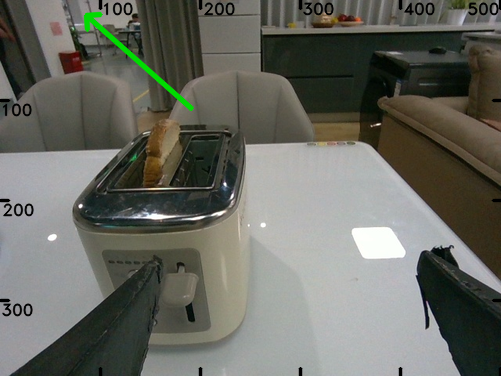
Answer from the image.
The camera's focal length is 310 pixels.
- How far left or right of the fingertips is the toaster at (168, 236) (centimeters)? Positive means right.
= -7.5
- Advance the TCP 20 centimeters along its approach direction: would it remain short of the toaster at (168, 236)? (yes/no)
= No.
